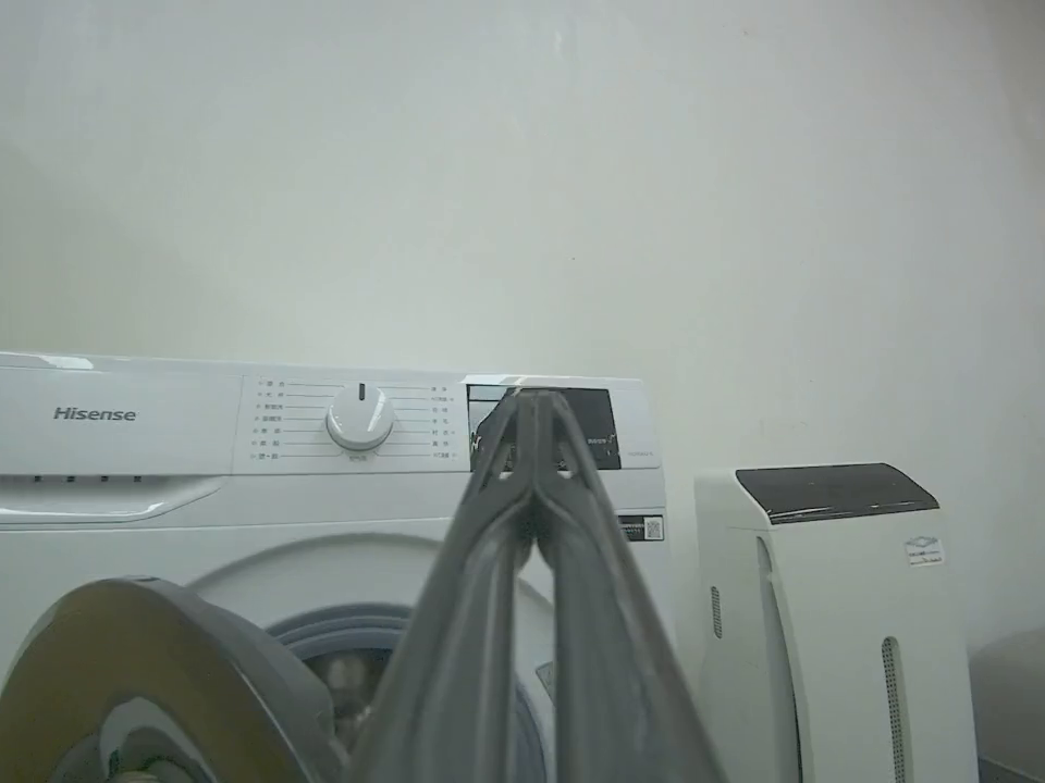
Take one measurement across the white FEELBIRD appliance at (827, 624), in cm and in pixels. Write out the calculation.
Actual size ≈ 38.9 cm
Edge pixels: (708, 627), (958, 622)
Size in pixels = √((958 − 708)² + (627 − 622)²) = 250 px
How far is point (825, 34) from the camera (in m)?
1.25
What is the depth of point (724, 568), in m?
0.86
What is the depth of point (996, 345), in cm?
124.2
